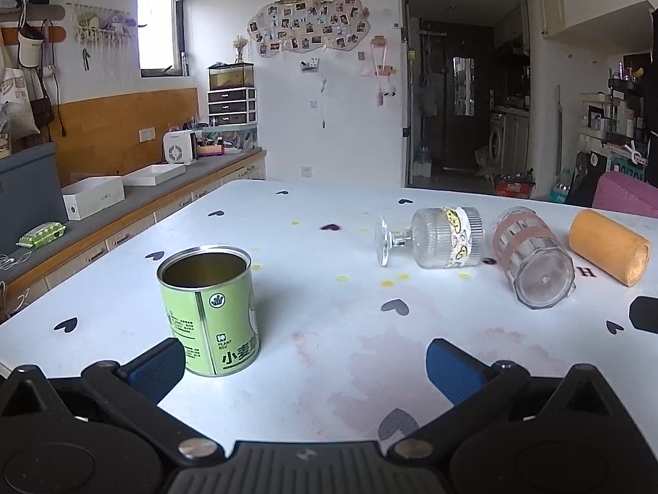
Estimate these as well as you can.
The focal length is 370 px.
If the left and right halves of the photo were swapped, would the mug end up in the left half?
yes

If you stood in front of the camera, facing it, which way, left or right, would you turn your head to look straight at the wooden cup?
left

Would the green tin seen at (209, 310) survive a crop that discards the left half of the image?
no

